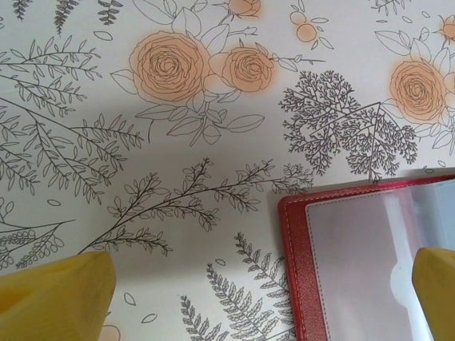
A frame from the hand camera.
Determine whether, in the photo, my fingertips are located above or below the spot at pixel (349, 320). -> In the photo, the fingertips are above the spot at pixel (349, 320).
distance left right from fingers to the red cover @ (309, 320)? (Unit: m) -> 0.023 metres to the right.
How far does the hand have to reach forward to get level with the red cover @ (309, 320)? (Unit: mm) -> Still 30 millimetres.
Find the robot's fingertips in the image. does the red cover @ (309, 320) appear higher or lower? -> The red cover @ (309, 320) is lower in the image.
